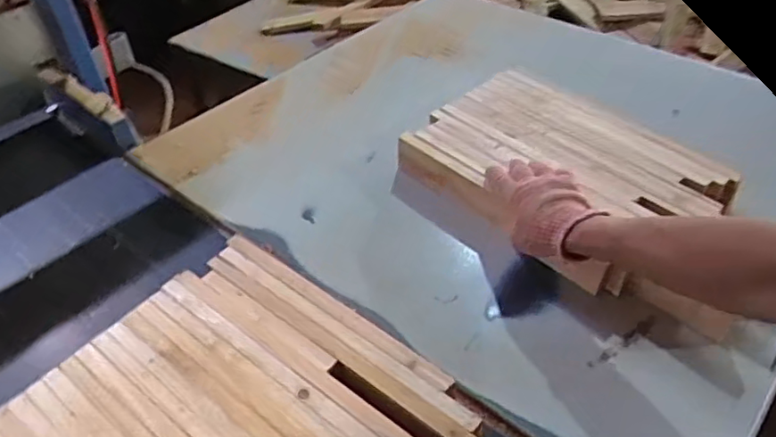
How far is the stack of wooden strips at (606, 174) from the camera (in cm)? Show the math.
Opposite edges: (403, 135), (738, 176)
Physical span ≈ 47.6 cm
Span in pixels = √((738 − 403)² + (176 − 135)²) = 337 px
Focal length ≈ 610 px
Depth = focal length × physical span / span in pixels = 610 × 47.6 / 337 = 86.2 cm
